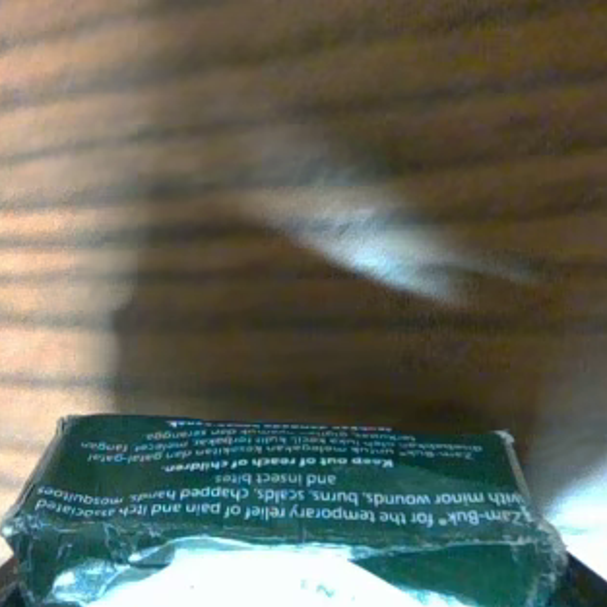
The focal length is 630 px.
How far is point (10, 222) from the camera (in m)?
0.095
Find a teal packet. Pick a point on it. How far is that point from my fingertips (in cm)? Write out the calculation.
Where the fingertips would meet: at (254, 577), depth ≈ 9.5 cm
Teal packet: at (258, 559), depth ≈ 6.3 cm
Ahead = object depth − fingertip depth = 6.3 − 9.5 = -3.2 cm
Right of the fingertips ≈ 0.0 cm
Down from the fingertips ≈ -1.3 cm
Total distance = √(ahead² + right² + down²) = √((-3.2)² + 0.0² + (-1.3)²) = 3.5 cm
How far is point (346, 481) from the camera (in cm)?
6.9
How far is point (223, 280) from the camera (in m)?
0.089
